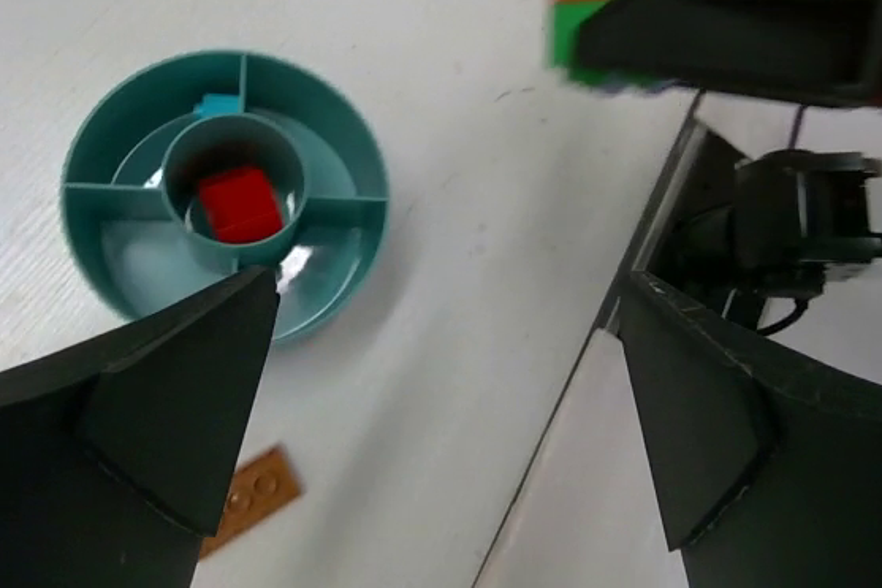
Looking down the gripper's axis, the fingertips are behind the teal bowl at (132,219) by 13 centimeters.
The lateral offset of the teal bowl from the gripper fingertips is 18 centimeters left.
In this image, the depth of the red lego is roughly 31 centimeters.
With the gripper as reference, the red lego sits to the left.
